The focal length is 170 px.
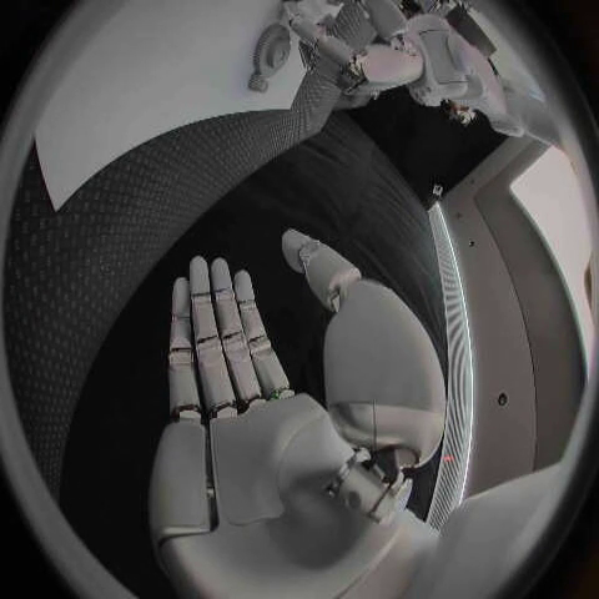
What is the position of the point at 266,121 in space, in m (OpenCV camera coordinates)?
(-0.052, -0.260, 0.241)

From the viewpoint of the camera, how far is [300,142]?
1.514ft

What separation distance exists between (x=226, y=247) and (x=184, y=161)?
0.146 meters

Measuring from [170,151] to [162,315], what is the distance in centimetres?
17.3

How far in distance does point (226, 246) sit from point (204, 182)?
9.8cm

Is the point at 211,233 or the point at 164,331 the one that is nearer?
the point at 164,331

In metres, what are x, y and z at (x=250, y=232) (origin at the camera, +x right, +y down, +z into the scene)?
(-0.089, -0.106, 0.320)

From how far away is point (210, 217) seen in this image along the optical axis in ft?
0.892

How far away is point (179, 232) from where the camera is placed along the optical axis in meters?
0.222

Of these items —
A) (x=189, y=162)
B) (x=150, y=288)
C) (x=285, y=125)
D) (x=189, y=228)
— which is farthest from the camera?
(x=285, y=125)

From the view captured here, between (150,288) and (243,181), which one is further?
(243,181)

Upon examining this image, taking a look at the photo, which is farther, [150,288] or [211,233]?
[211,233]

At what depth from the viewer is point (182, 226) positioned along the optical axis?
0.730 feet

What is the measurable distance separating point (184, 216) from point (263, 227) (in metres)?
0.171

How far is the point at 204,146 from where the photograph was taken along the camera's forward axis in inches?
6.28

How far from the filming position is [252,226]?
0.325 meters

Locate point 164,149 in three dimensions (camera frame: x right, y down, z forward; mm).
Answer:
(-129, -119, 110)

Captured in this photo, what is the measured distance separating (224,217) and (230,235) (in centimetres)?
3.2

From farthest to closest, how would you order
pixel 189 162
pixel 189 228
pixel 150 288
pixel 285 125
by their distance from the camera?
pixel 285 125
pixel 189 228
pixel 150 288
pixel 189 162

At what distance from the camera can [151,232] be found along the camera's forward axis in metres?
0.162

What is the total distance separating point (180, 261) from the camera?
0.747 feet

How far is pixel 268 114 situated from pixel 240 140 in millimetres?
74

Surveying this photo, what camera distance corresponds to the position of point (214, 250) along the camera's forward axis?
26.8cm
